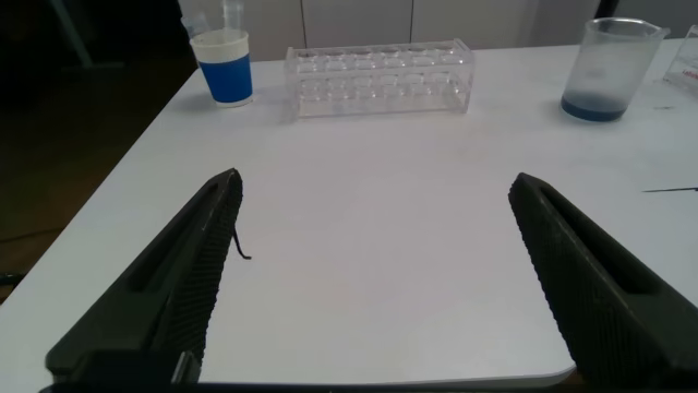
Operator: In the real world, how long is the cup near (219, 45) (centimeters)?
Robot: Best guess, 10.2 cm.
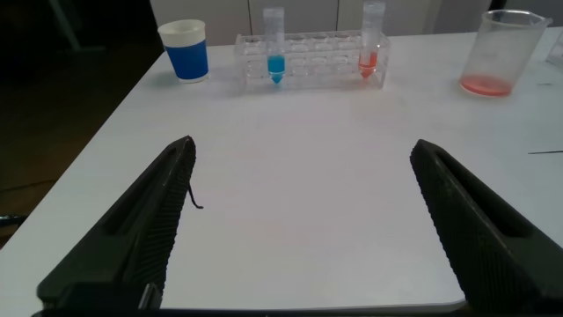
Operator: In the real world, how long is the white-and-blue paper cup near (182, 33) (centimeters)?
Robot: Best guess, 10.7 cm.
